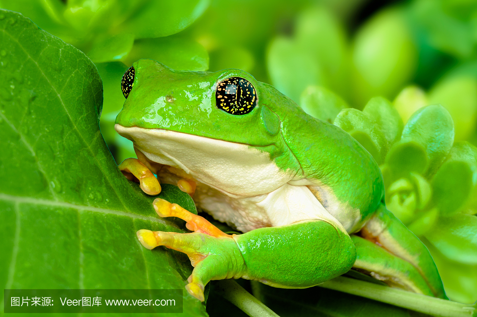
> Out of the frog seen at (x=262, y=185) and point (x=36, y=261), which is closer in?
point (x=36, y=261)
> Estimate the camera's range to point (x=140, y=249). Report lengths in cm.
8.6 cm
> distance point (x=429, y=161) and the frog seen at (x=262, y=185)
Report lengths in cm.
4.6 cm
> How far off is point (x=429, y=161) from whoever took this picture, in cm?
12.7 cm
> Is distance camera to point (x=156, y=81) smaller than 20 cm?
yep
